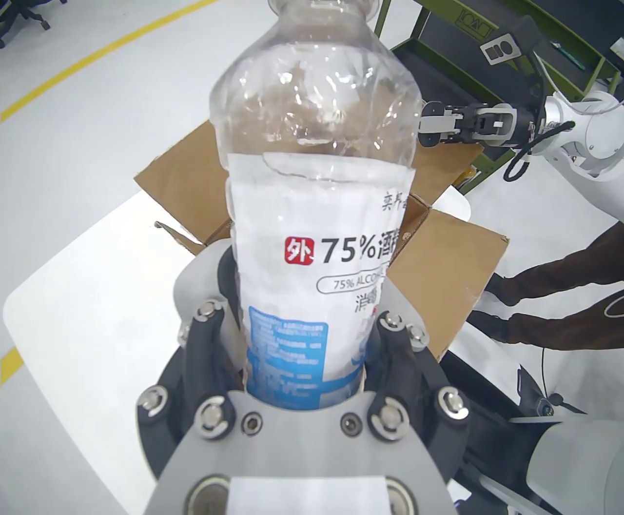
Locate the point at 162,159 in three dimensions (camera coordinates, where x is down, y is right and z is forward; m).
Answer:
(-0.123, -0.172, 0.278)

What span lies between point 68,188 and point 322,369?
174.6 centimetres

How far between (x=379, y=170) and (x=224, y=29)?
2.398 m

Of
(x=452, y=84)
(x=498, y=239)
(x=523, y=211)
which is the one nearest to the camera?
(x=498, y=239)

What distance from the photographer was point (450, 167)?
370 mm

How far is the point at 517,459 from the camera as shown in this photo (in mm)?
583

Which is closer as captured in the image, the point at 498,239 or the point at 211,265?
the point at 211,265

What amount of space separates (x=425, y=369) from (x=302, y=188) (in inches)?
2.77

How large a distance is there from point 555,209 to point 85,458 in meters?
2.319

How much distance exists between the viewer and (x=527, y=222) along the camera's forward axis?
51.38 inches

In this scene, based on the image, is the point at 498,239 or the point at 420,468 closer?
the point at 420,468

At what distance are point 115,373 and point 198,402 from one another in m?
0.526

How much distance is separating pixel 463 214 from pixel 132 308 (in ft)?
2.612

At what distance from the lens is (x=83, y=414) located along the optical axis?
40.3 cm

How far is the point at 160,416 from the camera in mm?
65

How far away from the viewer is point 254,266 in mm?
71

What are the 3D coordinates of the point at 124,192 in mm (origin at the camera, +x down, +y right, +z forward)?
(-362, -961, 1205)

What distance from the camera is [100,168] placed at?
4.040 ft

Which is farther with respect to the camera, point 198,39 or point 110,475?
point 198,39

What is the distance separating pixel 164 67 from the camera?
4.849 ft

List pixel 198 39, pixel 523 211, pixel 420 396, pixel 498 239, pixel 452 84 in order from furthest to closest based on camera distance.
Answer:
pixel 198 39 → pixel 523 211 → pixel 452 84 → pixel 498 239 → pixel 420 396

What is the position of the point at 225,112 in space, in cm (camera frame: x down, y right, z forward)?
(-4.1, -2.1, 6.3)

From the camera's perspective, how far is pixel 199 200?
0.325 metres
